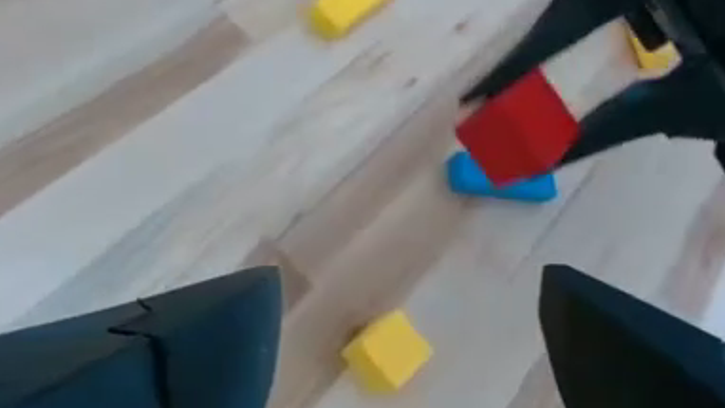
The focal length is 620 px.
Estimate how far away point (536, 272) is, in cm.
41.0
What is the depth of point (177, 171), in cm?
33.9
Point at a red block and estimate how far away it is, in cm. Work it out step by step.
Location: (520, 131)
Edge pixels: (480, 164), (562, 103)
Apparent size = √((562 - 480)² + (164 - 103)²) = 102 px
True size ≈ 3.7 cm
Depth = focal length × true size / apparent size = 620 × 3.7 / 102 = 22.5 cm
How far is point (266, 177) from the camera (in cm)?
35.9
